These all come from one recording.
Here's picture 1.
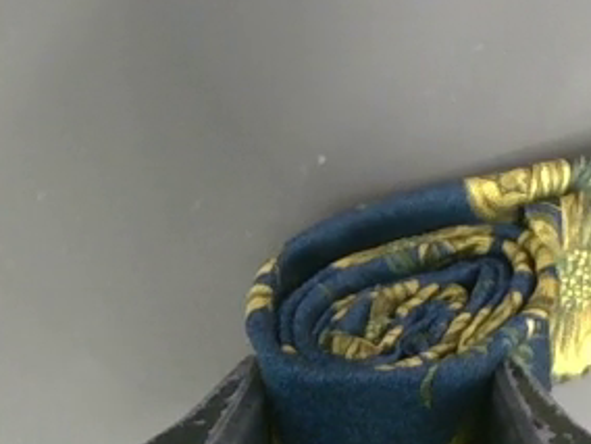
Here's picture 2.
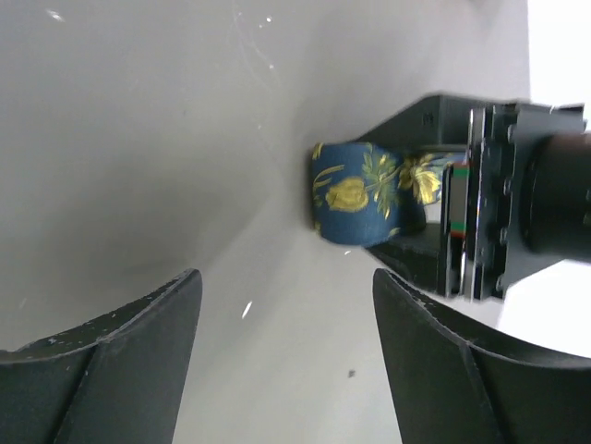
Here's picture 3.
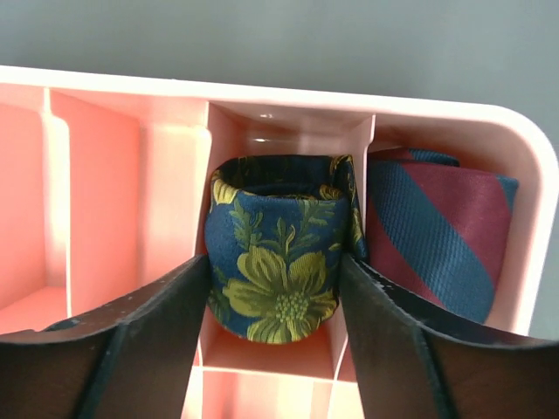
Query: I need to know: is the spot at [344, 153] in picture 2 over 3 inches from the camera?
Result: Yes
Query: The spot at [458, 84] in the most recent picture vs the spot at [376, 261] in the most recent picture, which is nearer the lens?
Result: The spot at [376, 261] in the most recent picture
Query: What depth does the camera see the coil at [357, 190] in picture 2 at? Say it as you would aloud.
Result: Seven inches
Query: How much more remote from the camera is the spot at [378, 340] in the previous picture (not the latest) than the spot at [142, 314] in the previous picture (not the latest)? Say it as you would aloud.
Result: Eight inches
